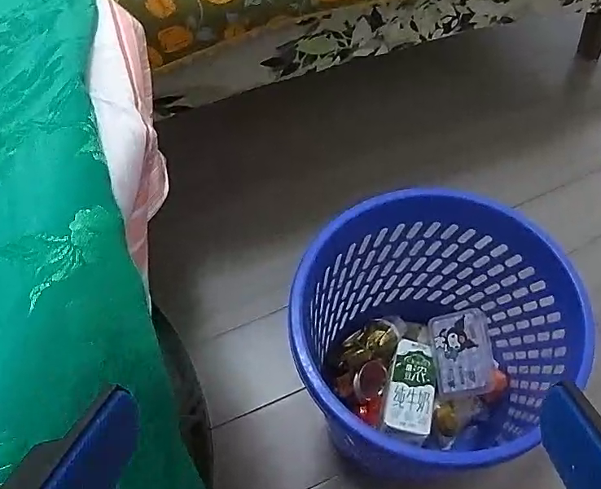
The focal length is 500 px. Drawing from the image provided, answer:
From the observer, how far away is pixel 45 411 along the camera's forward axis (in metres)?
0.130

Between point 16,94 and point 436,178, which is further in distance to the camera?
point 436,178

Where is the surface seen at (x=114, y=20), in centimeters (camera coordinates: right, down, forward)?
(-11.3, -13.3, 26.4)

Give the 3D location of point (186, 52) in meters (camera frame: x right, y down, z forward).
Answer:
(-0.131, -0.215, 0.525)

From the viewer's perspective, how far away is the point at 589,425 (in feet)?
0.273

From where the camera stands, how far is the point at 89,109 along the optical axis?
0.189 m

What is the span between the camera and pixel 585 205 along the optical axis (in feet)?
2.468

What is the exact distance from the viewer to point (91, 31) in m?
0.241

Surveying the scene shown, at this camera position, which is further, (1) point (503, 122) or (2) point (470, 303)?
(1) point (503, 122)

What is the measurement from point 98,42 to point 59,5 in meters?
0.069

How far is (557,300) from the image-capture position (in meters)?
0.405

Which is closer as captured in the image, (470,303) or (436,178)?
(470,303)

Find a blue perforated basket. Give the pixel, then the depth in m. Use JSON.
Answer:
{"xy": [538, 271], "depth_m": 0.426}

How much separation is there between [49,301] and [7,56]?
0.608ft

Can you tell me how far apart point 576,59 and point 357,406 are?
1.001 m

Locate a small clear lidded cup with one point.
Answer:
(459, 351)

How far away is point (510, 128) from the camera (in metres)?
0.866

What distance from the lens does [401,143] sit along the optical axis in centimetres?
84.5

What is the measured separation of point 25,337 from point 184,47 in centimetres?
45.5
